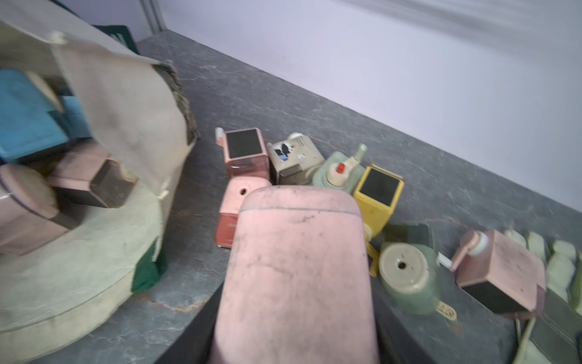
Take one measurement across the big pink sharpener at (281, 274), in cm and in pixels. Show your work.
Actual span ~ 5.1 cm
Endpoints: (225, 274), (369, 274)
Span in pixels = 369 - 225 = 144 px
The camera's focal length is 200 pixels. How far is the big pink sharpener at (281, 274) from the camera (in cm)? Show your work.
Depth = focal length * actual span / span in pixels = 200 * 5.1 / 144 = 7.1 cm
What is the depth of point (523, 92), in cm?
30.4
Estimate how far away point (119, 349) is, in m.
0.207
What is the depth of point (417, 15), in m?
0.318
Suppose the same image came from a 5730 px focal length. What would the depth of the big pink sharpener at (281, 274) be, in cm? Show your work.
Depth = focal length * actual span / span in pixels = 5730 * 5.1 / 144 = 202.9 cm
